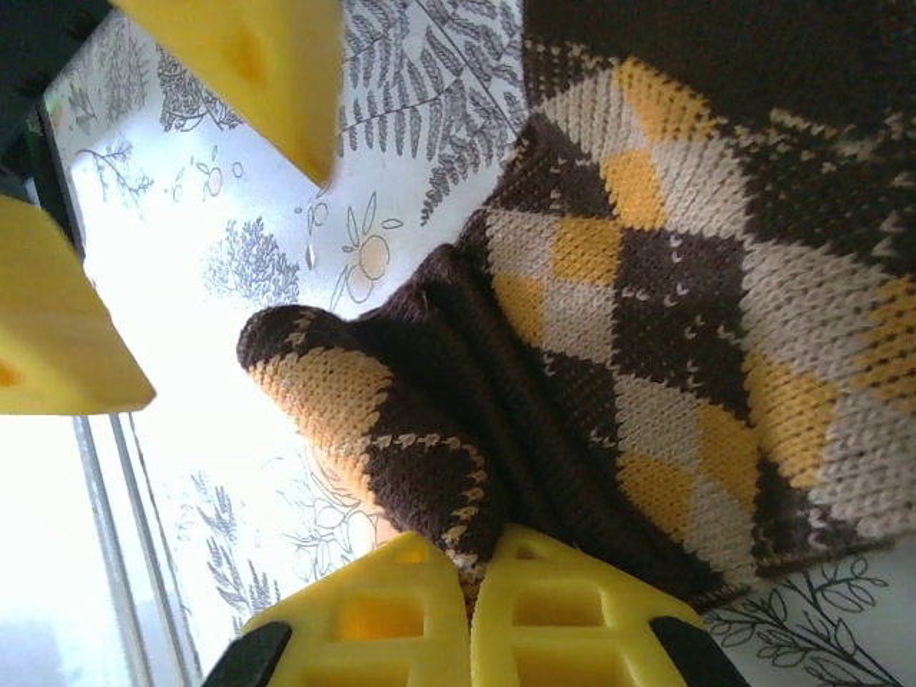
Give me the side offset to the sock located at (428, 428), measured from the fingertips.

Left by 0.006 meters

